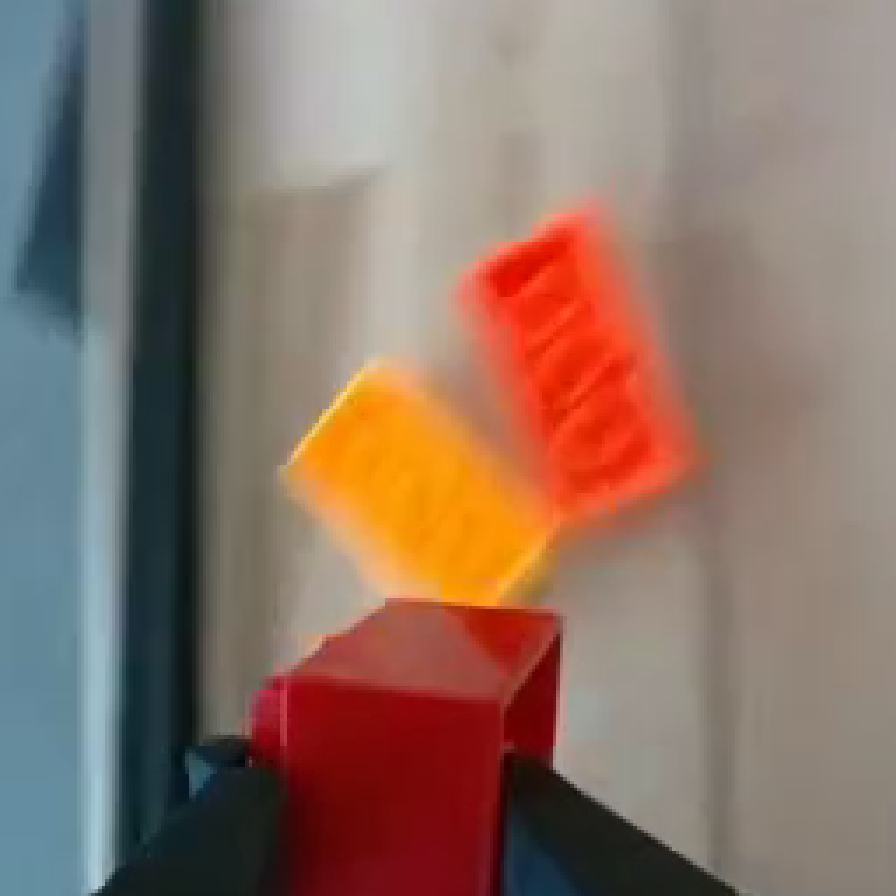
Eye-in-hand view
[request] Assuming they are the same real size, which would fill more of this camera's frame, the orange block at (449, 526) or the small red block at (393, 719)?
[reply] the small red block
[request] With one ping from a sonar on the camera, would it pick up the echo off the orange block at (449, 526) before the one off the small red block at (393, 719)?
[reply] no
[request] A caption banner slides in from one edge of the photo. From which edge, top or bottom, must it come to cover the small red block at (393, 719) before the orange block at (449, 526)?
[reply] bottom
